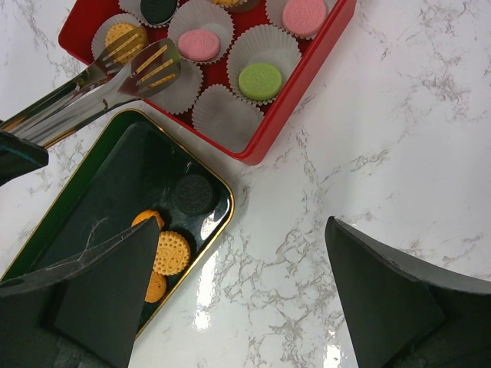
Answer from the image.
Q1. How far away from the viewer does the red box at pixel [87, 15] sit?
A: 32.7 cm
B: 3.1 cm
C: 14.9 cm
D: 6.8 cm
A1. A

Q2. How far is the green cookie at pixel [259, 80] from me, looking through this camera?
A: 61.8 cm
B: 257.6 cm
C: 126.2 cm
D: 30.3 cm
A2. D

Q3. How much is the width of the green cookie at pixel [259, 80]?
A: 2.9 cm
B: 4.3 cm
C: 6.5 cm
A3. B

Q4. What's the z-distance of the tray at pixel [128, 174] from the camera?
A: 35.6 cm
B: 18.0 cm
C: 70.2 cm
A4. A

